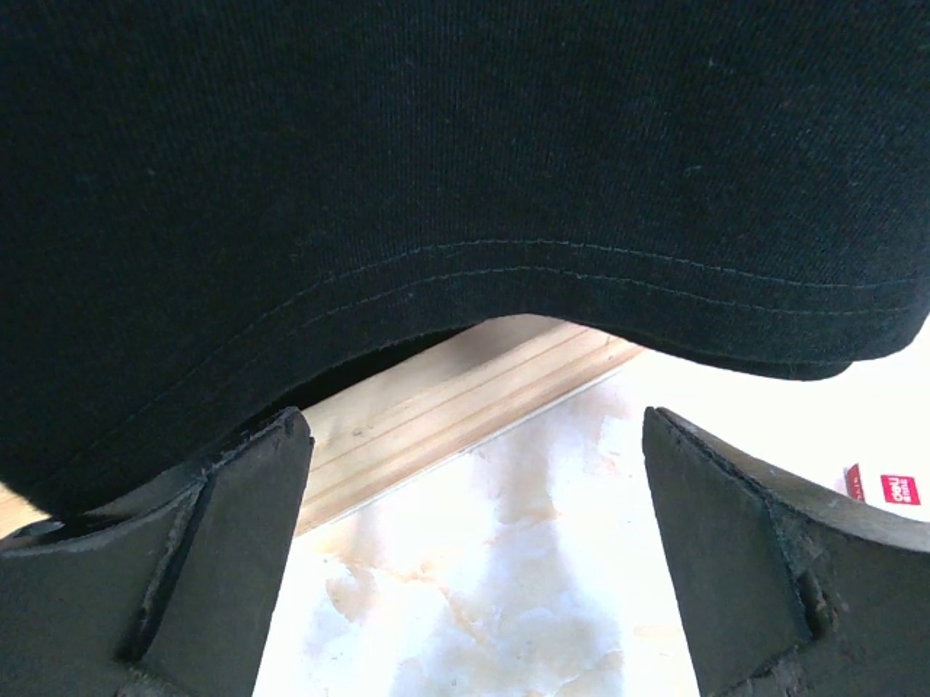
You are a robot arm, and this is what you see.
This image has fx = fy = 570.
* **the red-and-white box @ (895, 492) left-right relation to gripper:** Right
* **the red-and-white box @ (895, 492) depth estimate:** 19 cm
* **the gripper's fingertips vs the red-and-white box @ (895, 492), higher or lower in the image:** Higher
